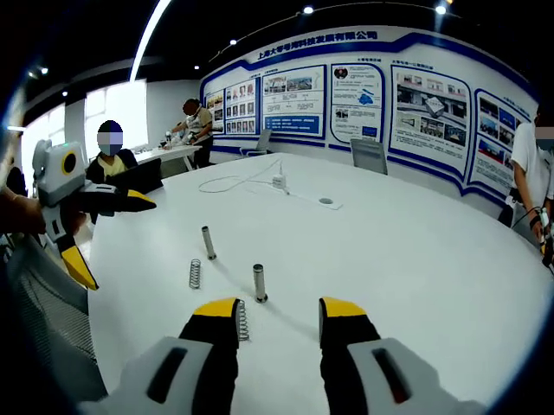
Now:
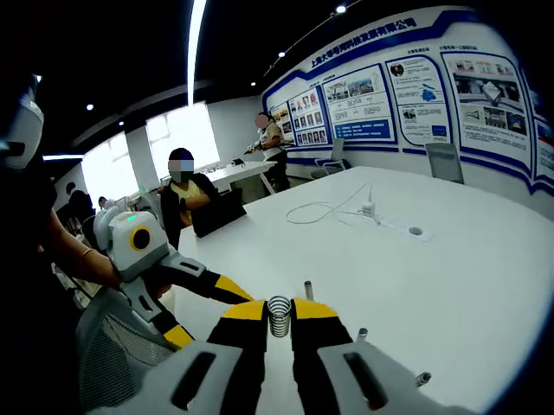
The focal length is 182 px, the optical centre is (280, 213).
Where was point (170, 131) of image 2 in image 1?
[107, 107]
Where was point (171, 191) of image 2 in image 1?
[98, 165]
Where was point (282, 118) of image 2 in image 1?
[215, 105]
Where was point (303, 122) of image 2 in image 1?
[235, 111]
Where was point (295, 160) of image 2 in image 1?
[220, 148]
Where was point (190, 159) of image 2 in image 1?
[119, 131]
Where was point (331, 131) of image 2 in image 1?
[261, 122]
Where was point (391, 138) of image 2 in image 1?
[319, 134]
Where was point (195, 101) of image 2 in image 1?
[137, 78]
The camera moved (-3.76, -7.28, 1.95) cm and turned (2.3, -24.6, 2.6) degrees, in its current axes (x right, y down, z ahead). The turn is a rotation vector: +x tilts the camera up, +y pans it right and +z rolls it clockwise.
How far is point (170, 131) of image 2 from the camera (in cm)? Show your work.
Same point in image 1: (107, 107)
Lens distortion: too large to triangulate
Depth by eye ~ 379.4 cm
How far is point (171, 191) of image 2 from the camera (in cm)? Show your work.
Same point in image 1: (98, 165)
Lens distortion: too large to triangulate
Depth by eye ~ 111.2 cm
